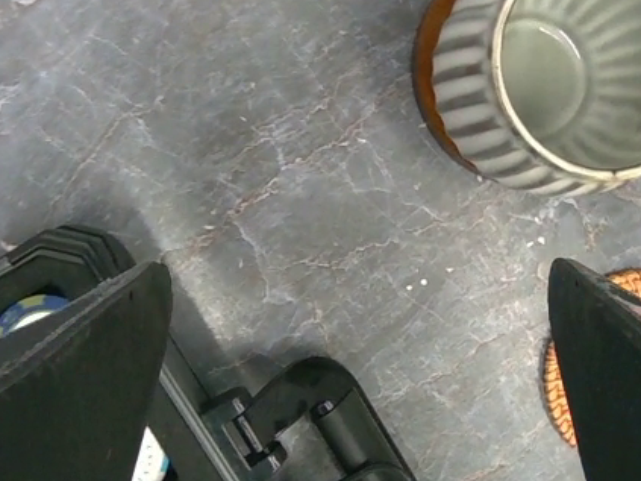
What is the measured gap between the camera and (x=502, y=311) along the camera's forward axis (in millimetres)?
314

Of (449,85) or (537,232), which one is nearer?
(449,85)

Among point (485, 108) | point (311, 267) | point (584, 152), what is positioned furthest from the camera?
point (311, 267)

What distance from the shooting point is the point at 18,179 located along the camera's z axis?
11.54 inches

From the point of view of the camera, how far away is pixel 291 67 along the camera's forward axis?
0.296 m

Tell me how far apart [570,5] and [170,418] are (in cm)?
23.9

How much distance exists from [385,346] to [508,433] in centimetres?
7.6

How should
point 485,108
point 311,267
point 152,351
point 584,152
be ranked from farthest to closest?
point 311,267 → point 584,152 → point 485,108 → point 152,351

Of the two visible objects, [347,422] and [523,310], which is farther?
[523,310]

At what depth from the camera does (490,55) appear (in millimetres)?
216

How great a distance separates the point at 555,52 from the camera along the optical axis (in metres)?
0.290

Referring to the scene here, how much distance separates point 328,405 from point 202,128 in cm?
13.4

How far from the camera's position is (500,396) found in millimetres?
319

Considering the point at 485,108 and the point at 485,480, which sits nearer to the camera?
the point at 485,108

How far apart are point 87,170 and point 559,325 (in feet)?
0.739

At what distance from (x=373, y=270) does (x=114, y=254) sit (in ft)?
0.375

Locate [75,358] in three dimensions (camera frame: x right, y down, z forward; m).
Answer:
(-0.037, 0.018, 0.103)

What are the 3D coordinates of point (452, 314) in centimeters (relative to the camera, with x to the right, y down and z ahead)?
(6.3, 3.5, 31.3)

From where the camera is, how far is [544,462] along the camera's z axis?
324mm

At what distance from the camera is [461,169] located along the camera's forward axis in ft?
1.003

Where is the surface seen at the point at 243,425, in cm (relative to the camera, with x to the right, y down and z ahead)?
(-3.0, 7.2, 26.4)

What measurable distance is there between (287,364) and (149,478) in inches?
2.97

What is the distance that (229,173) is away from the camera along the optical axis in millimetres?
299
